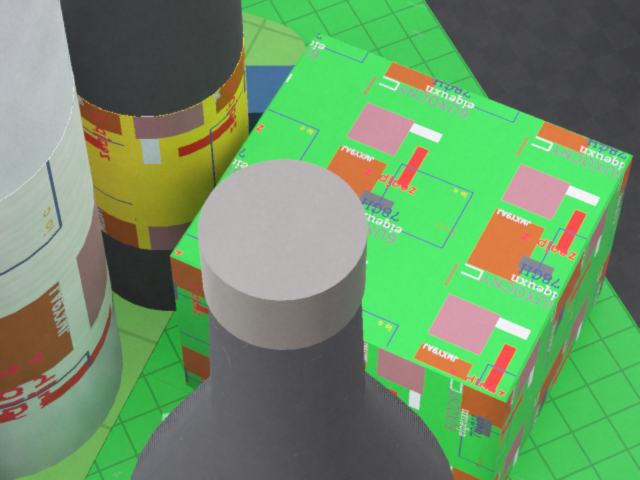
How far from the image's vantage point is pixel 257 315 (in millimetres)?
330

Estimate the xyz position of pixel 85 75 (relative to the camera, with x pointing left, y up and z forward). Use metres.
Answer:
(0.071, 0.050, 0.569)

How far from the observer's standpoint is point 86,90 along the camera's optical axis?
575 mm

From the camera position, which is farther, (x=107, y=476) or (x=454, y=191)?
(x=107, y=476)

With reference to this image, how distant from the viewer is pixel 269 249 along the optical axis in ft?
1.08

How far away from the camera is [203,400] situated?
0.39 meters

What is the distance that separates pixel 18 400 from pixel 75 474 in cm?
5.3

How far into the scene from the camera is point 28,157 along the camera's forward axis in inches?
20.03

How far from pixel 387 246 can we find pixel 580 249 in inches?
2.37

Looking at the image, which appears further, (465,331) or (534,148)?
(534,148)

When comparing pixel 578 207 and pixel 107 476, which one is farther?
pixel 107 476

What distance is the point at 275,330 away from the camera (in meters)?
0.33

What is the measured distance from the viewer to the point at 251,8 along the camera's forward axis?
0.75 m

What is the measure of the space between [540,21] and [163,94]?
1.36 meters

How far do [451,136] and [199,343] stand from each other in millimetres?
108

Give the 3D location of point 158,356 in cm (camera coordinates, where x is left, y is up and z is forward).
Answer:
(5.7, -4.1, 66.4)

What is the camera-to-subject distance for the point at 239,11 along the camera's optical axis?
1.887 feet

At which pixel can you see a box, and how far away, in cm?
(443, 241), 59.0 cm
